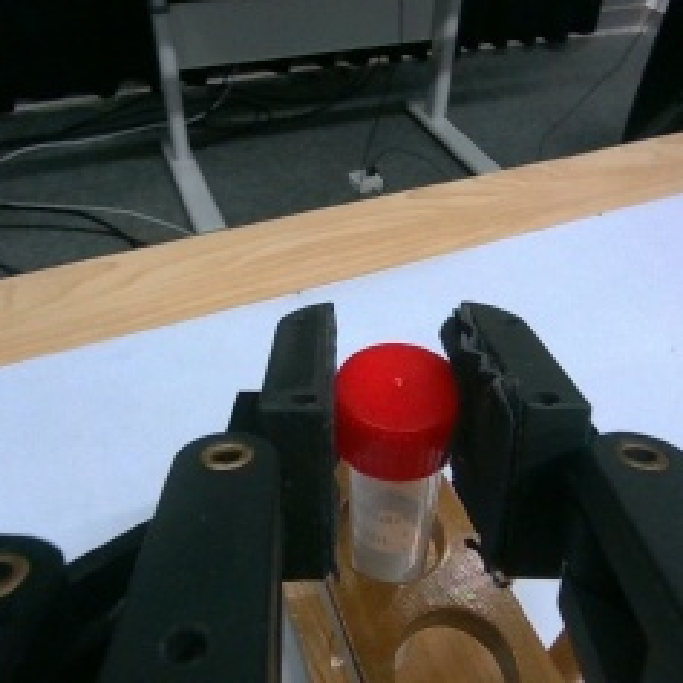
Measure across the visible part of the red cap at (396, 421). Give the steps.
Real size ~ 2.0 cm
Edge pixels: (396, 344), (396, 479)
Apparent size = 479 - 344 = 135 px
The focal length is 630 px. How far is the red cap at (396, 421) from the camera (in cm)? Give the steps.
Distance from the camera = focal length * real size / apparent size = 630 * 2.0 / 135 = 9.3 cm
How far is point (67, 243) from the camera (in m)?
1.407
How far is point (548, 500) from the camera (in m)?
0.076
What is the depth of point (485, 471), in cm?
8.3
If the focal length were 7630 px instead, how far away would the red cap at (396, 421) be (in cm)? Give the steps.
Distance from the camera = focal length * real size / apparent size = 7630 * 2.0 / 135 = 113.0 cm
